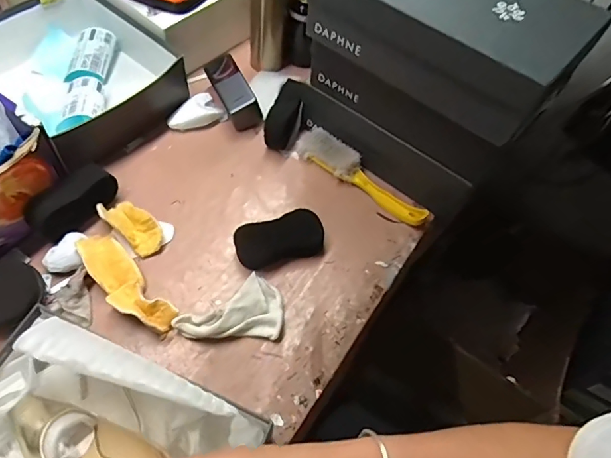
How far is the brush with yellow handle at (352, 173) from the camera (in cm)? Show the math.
Edges: (299, 135), (430, 219)
True size ≈ 24.0 cm
Size in pixels = √((430 - 299)² + (219 - 135)²) = 156 px
Focal length ≈ 450 px
Distance = focal length × true size / size in pixels = 450 × 24.0 / 156 = 69.2 cm
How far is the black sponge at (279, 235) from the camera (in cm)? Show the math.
Edges: (235, 250), (323, 227)
True size ≈ 13.0 cm
Size in pixels = √((323 - 235)² + (250 - 227)²) = 91 px
Distance = focal length × true size / size in pixels = 450 × 13.0 / 91 = 64.3 cm
